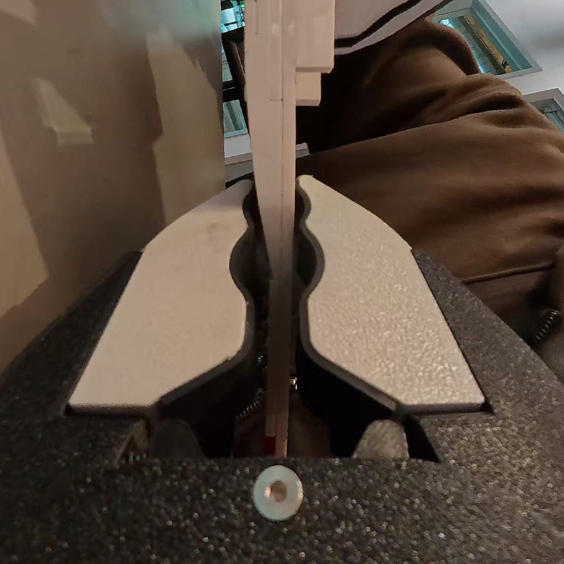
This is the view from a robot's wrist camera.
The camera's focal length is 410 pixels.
### Checking: how far is point (313, 31) from my camera right now? Roughly is fine.
9 cm

### As seen in the photo, which lies farther from the camera: point (159, 37) or point (494, 65)?
point (494, 65)

### Estimate depth: point (379, 314). Roughly is fine.
8 cm

